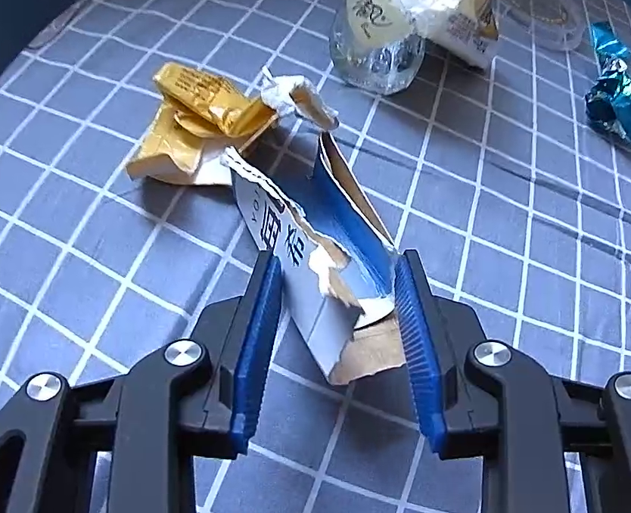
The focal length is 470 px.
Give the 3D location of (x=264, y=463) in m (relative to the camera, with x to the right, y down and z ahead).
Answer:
(-0.015, 0.063, 0.130)

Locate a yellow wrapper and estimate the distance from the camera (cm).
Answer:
(193,118), 16.8 cm

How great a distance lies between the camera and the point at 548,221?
18.8 centimetres

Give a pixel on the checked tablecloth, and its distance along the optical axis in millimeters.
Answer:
(98, 292), 144 millimeters

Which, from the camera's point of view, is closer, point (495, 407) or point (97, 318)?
point (495, 407)

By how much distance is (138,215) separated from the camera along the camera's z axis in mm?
159

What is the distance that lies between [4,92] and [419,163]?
0.631ft

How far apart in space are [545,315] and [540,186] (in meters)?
0.065

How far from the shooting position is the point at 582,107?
231 millimetres

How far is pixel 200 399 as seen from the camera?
7.7 cm

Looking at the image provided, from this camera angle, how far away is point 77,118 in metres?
0.173

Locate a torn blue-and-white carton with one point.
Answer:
[321,254]

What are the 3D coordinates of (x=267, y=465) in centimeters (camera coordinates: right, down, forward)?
(-1.5, 6.4, 13.0)

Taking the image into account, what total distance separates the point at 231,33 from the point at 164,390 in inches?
7.49

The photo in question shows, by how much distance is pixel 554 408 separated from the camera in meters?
0.065

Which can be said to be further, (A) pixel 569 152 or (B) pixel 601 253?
(A) pixel 569 152

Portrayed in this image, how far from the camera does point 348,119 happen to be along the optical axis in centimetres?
19.6

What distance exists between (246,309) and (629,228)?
0.638 feet

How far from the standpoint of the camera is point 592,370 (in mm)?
158

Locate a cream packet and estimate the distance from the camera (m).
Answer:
(453, 9), 0.169 m

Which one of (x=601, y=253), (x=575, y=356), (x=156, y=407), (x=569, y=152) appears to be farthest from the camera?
(x=569, y=152)
